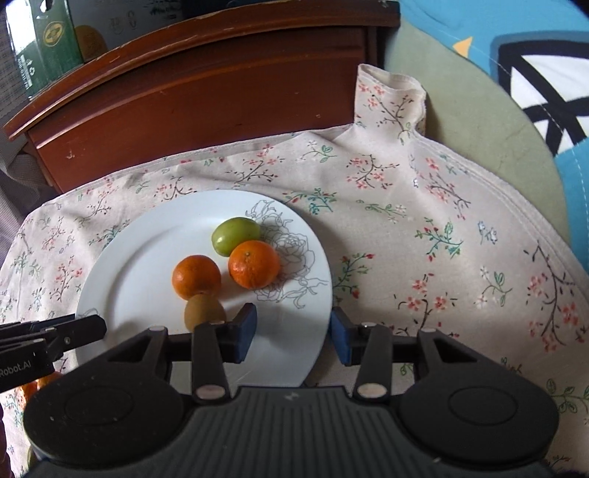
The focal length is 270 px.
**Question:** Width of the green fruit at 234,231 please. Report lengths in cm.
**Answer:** 1.8

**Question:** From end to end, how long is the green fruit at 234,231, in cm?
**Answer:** 3.2

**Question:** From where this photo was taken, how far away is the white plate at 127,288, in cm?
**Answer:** 17.6

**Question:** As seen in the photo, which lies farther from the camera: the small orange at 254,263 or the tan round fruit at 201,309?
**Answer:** small orange

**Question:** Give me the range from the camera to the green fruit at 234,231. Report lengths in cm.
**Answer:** 17.3

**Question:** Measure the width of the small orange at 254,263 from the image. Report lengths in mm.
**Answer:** 31

